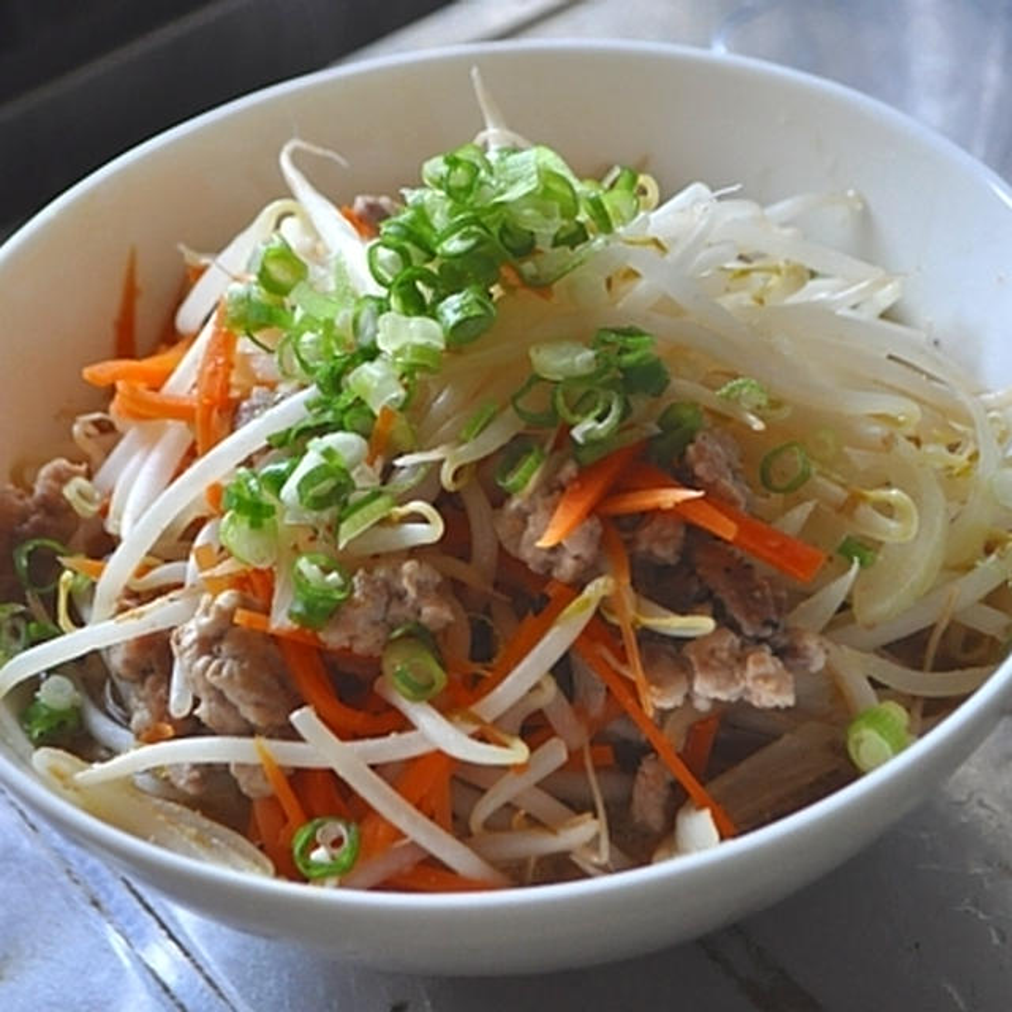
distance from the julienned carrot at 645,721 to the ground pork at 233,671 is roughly 6.4 cm
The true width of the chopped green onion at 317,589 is 1.1 cm.
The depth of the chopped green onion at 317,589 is 39.0 cm.
